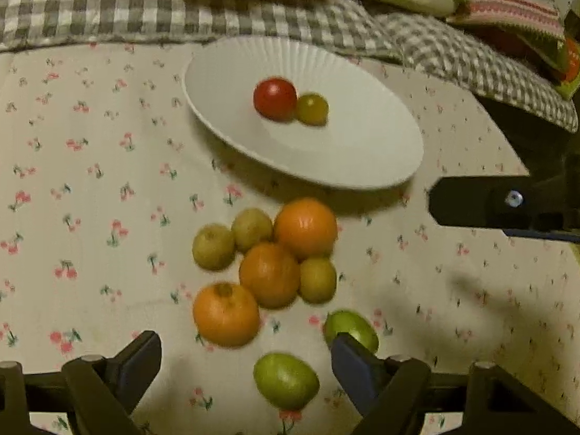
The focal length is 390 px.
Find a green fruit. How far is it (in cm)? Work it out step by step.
Pixel: (285, 381)
Edge pixels: (265, 399), (303, 361)
Span in pixels = √((303 - 265)² + (399 - 361)²) = 54 px
Physical span ≈ 2.8 cm
Distance from the camera = focal length × physical span / span in pixels = 390 × 2.8 / 54 = 20.2 cm
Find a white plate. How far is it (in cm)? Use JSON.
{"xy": [370, 145], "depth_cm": 33.0}
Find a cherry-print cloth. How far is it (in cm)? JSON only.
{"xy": [19, 205], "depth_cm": 23.4}
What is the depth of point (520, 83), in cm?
56.5
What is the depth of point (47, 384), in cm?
8.6
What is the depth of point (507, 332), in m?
0.263
